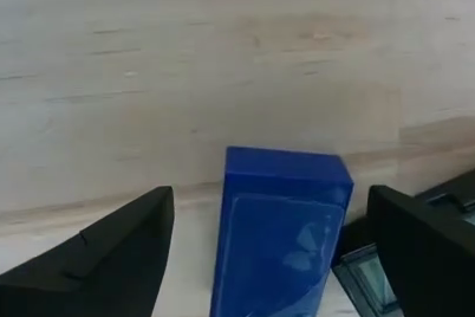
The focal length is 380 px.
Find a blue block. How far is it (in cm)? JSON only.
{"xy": [286, 195], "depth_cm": 9.9}
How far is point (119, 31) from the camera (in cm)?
9.5
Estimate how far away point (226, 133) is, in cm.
10.8
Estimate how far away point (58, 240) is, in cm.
12.4
